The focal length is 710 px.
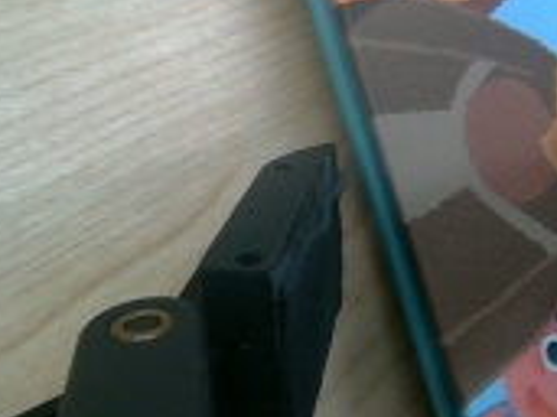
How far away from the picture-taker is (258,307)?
2.77 inches

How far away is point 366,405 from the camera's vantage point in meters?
0.11

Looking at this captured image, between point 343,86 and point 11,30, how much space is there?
0.151 feet

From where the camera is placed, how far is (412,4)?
94mm

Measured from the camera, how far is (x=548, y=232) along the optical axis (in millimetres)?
93

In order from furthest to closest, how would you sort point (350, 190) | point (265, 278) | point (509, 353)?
point (350, 190) → point (509, 353) → point (265, 278)

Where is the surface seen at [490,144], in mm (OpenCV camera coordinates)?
(29, -9, 93)

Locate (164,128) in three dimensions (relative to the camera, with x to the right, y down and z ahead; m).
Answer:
(-0.016, -0.012, 0.107)

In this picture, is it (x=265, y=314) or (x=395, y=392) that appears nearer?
(x=265, y=314)

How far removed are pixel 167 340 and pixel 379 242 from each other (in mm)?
51

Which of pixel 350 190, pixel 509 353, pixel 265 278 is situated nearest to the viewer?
pixel 265 278

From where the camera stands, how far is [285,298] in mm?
70

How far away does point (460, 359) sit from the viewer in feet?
0.29

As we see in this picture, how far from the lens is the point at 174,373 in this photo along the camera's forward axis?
0.06 meters

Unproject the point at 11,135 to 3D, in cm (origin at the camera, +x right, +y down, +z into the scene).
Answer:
(-3.4, -1.0, 10.3)

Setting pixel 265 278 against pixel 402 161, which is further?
pixel 402 161

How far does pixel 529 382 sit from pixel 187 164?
0.06 meters

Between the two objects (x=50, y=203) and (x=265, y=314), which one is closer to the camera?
(x=265, y=314)

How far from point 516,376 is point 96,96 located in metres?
0.07

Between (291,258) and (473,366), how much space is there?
0.03 metres

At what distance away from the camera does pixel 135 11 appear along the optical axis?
0.11 meters

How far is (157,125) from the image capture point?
0.11m
